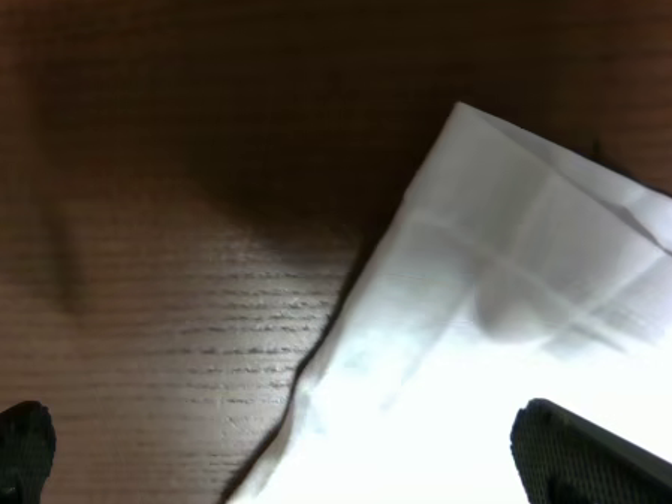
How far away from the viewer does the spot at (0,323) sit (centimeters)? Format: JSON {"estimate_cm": 11.1}
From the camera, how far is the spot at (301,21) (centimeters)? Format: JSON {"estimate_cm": 9.8}
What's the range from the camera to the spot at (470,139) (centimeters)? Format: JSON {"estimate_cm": 10.7}
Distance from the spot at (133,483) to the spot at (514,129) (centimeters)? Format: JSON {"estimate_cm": 13.0}
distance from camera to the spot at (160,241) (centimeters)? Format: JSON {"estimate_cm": 10.8}
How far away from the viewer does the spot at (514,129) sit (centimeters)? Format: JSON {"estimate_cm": 10.7}
